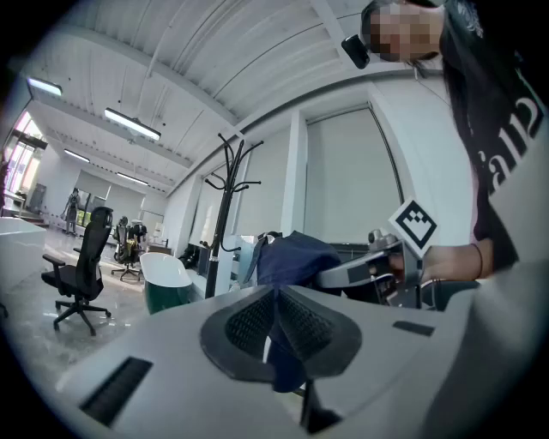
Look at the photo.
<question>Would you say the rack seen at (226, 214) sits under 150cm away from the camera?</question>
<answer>Yep</answer>
